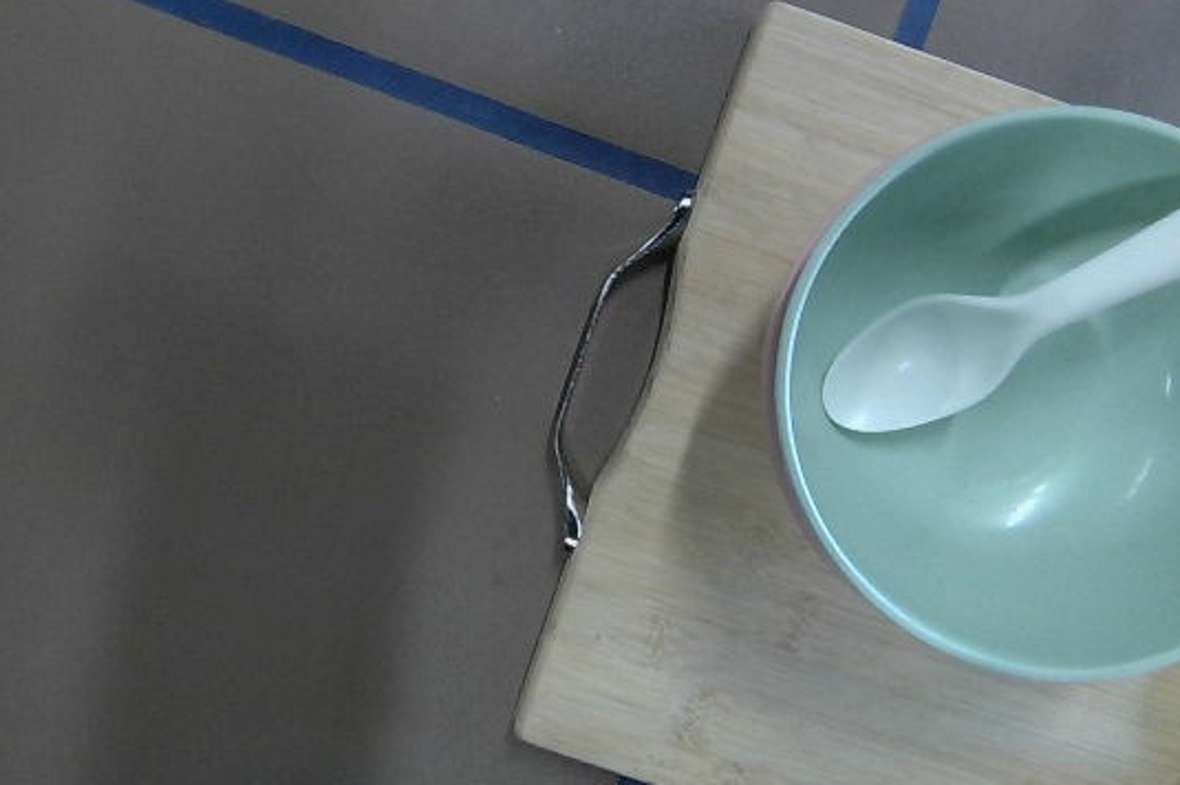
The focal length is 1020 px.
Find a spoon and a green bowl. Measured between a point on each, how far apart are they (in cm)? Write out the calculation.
Spoon: pixel (938, 351), depth ≈ 27.6 cm
Green bowl: pixel (1066, 532), depth ≈ 28.1 cm
Offset in the image plane ≈ 6.2 cm
Depth offset = 28.1 - 27.6 = 0.5 cm
Total distance = √(offset in the image plane² + depth offset²) = √(6.2² + 0.5²) = 6.2 cm
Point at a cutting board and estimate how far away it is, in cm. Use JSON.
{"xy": [713, 664], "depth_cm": 31.4}
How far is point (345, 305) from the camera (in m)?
0.317
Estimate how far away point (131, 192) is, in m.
0.314
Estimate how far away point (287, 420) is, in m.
0.318
